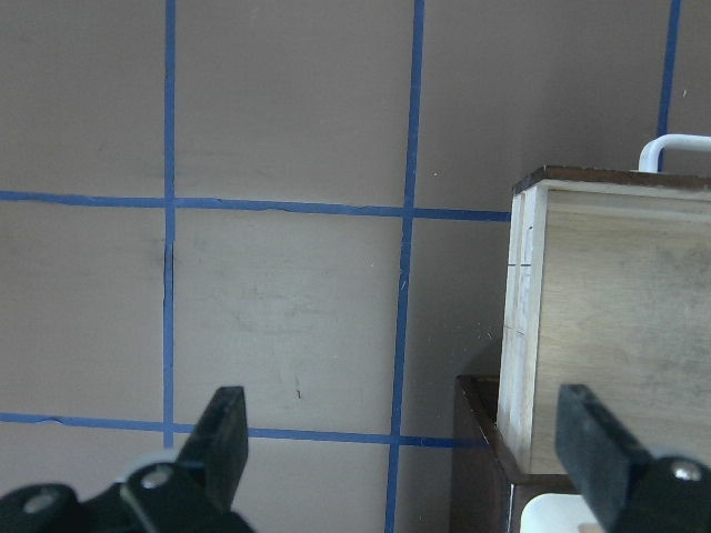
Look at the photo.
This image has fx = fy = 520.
Measured from the camera, the point at (247,131) is 0.510 metres away.
The camera sees the point at (342,20) at a depth of 0.496 metres.
In this image, the depth of the point at (444,379) is roughly 0.530 metres.
The camera is separated from the point at (549,51) by 0.495 metres.
In camera coordinates, the point at (256,269) has a depth of 0.523 metres.
